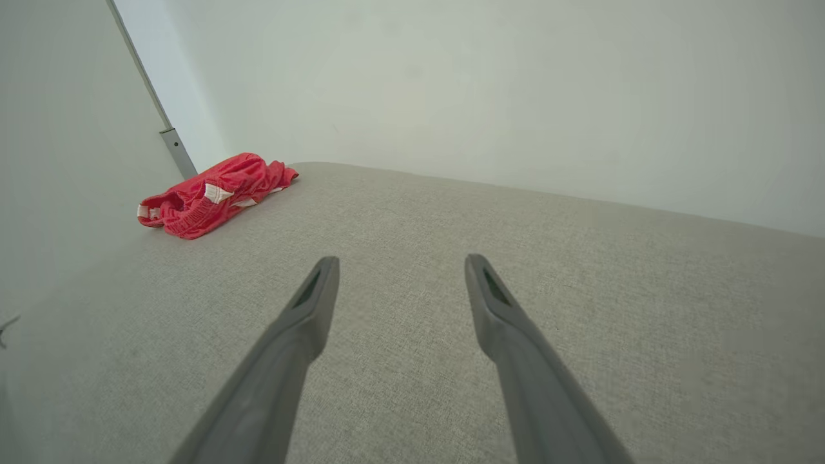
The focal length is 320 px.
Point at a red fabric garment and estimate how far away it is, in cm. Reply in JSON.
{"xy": [230, 187], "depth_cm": 38.9}
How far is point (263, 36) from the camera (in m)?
0.693
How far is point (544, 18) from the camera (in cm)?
42.2
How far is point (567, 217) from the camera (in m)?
0.307
